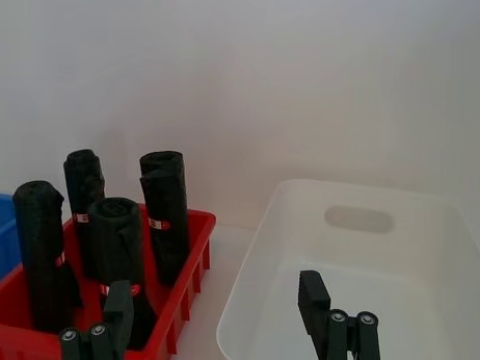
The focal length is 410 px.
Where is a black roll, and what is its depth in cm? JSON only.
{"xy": [162, 168], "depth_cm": 43.1}
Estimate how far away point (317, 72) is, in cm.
51.4
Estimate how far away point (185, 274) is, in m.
0.415
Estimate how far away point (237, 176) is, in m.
0.599
